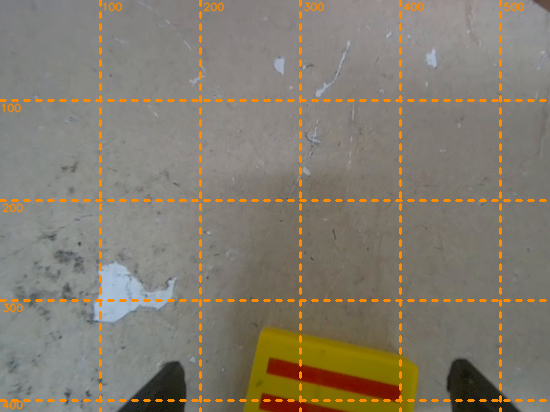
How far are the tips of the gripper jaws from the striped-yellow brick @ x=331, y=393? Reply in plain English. From the fingertips, the distance to the striped-yellow brick @ x=331, y=393 comes to 21 millimeters.
